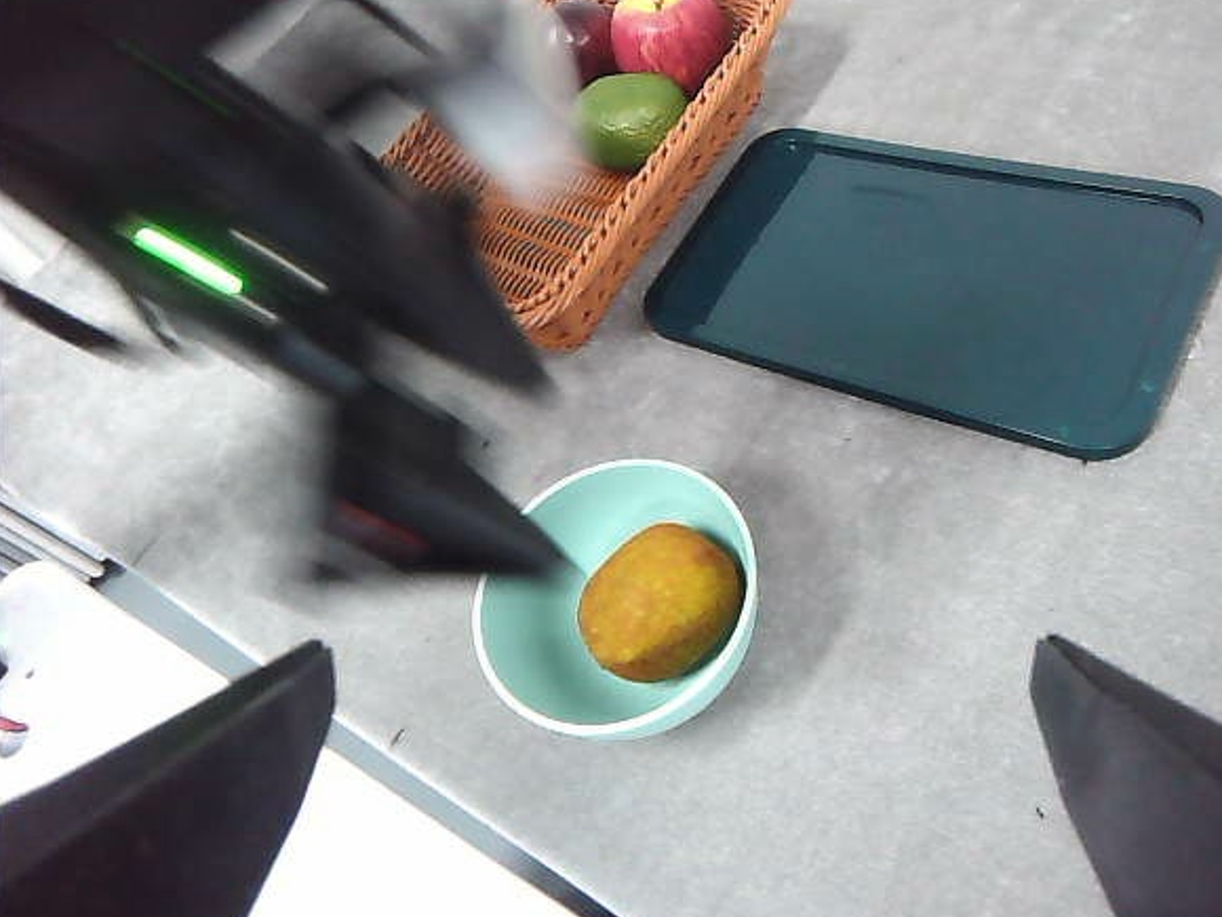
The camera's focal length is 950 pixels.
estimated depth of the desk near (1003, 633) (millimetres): 382
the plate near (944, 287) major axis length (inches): 10.6
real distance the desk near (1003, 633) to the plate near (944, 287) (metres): 0.184
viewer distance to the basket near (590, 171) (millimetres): 608
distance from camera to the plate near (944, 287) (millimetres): 481
